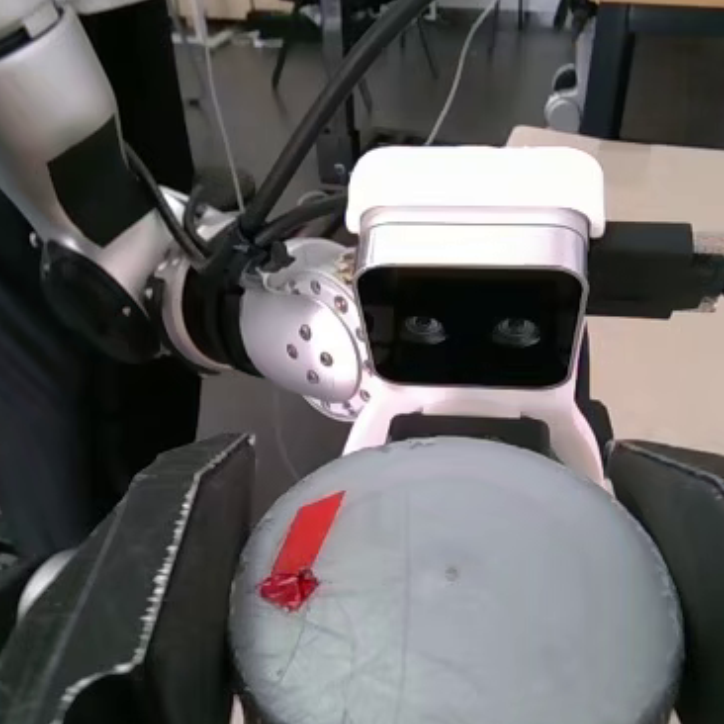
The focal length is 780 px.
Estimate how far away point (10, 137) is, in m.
0.29
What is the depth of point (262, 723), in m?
0.07
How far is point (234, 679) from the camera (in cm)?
7.6
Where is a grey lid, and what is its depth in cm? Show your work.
Position in the image: (481, 647)
Endpoints: (232, 617), (679, 617)
Apparent size = 679 - 232 = 447 px
Actual size ≈ 4.4 cm
Depth = focal length * actual size / apparent size = 780 * 4.4 / 447 = 7.7 cm
